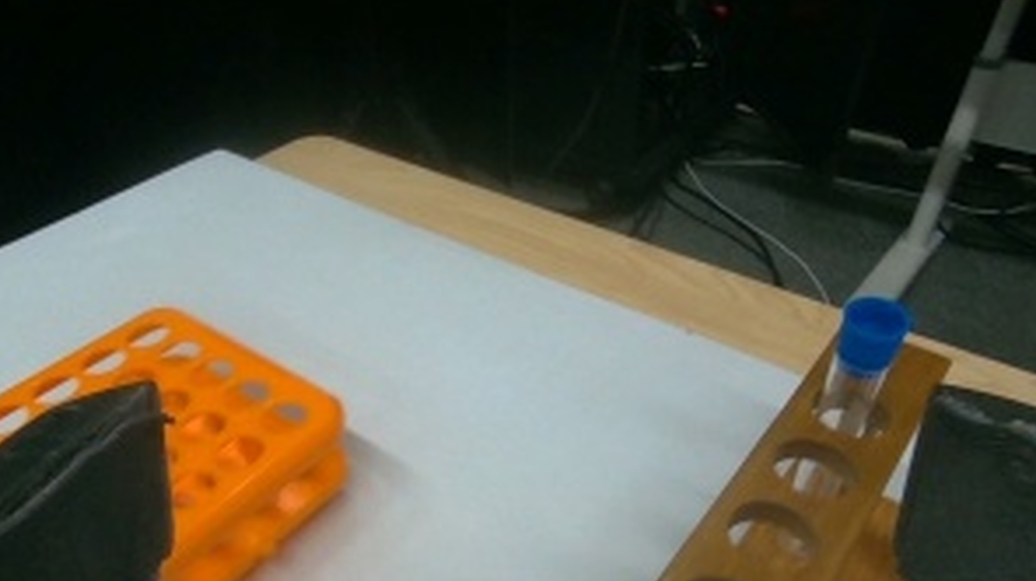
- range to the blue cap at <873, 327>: 0.20 m
